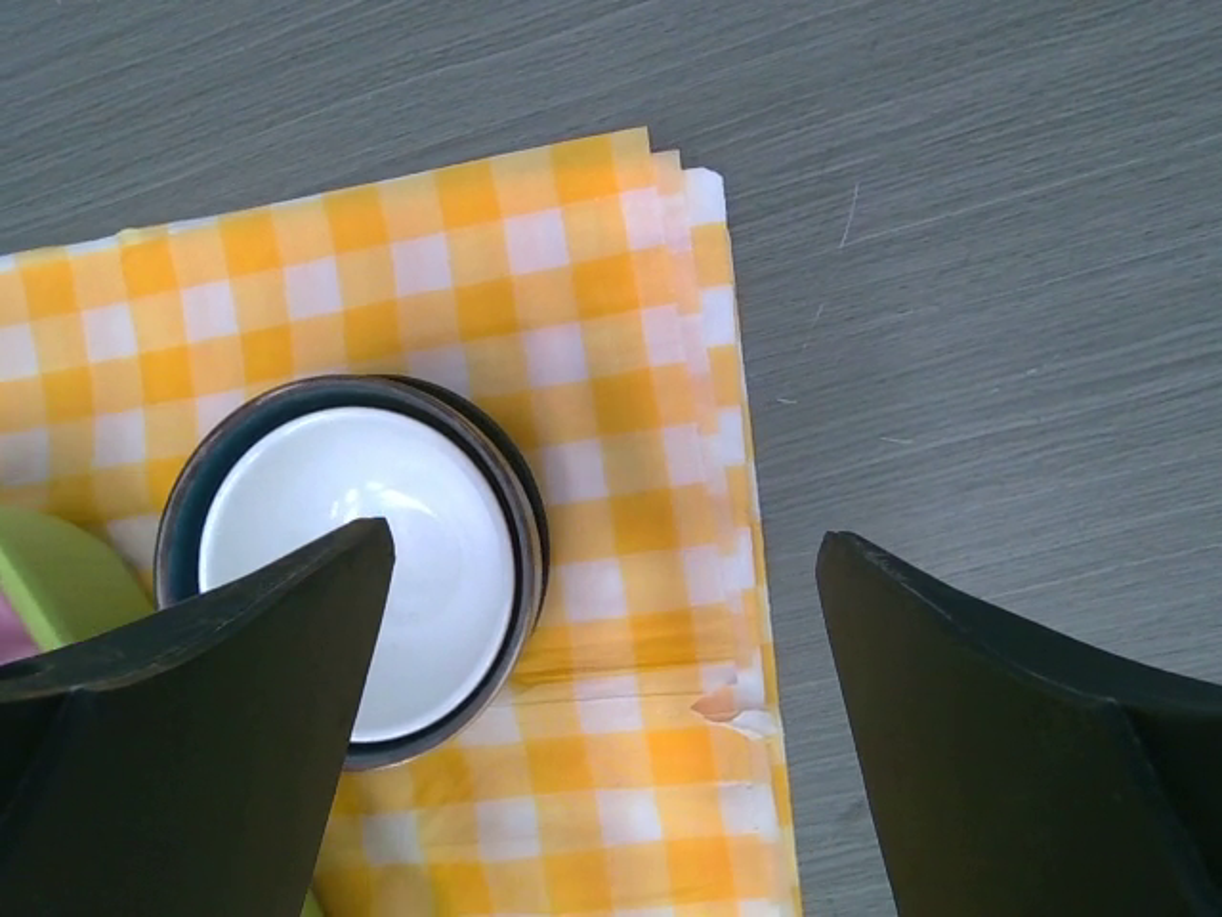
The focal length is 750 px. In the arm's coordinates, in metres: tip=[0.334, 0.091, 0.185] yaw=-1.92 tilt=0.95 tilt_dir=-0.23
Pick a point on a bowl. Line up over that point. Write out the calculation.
Bowl: at (436, 554)
Spot straight below the gripper: (671, 525)
Offset right in the image ≈ -0.079 m
Offset up in the image ≈ -0.009 m
Image right, in the arm's axes = (cos(yaw), sin(yaw)) = (cos(-1.92), sin(-1.92)) = (-0.342, -0.940)
Image up, in the arm's axes = (-sin(yaw), cos(yaw)) = (0.940, -0.342)
Move = offset right × image right + offset up × image up = -0.079 × (-0.342, -0.940) + (-0.009) × (0.940, -0.342) = (0.019, 0.077) m
New position = tip + move = (0.334, 0.091) + (0.019, 0.077) = (0.353, 0.168) m
Distance to move = √(0.019² + 0.077²) = 0.079 m
Already lined up (within 0.02 m)? 0.079 ≥ 0.02, so no
